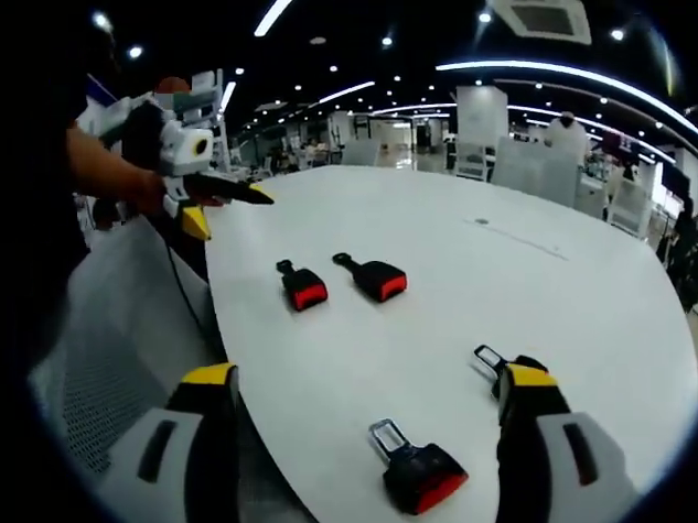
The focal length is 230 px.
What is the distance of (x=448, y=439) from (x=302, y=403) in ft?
0.43

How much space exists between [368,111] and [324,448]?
7198 mm

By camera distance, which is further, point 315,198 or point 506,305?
point 315,198

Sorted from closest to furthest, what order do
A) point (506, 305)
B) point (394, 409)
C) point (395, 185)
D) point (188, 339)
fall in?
point (394, 409) → point (188, 339) → point (506, 305) → point (395, 185)

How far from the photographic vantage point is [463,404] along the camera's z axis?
159mm

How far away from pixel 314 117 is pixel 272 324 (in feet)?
22.48

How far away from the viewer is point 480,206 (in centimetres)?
63.7

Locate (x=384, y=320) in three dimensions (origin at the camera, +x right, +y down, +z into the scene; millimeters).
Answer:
(42, 71, 270)

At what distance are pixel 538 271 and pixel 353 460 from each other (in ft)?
1.33

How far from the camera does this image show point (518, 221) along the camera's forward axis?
51.5 centimetres

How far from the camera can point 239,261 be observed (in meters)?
0.45

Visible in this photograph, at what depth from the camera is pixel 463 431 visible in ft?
0.45

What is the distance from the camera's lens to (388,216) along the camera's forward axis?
0.59 m

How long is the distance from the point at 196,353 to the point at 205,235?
14.4 centimetres

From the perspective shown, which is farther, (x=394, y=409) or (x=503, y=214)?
(x=503, y=214)

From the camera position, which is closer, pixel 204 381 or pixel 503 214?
pixel 204 381

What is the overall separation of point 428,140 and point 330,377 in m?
6.49

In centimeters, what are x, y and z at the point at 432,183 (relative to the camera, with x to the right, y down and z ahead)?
(36.9, -35.0, 94.9)

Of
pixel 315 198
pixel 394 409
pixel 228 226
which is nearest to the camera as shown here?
pixel 394 409

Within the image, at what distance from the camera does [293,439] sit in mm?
149

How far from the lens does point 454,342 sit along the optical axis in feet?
0.74

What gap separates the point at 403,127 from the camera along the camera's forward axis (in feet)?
18.11

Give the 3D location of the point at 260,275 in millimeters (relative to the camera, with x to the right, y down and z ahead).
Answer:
(-156, 25, 391)
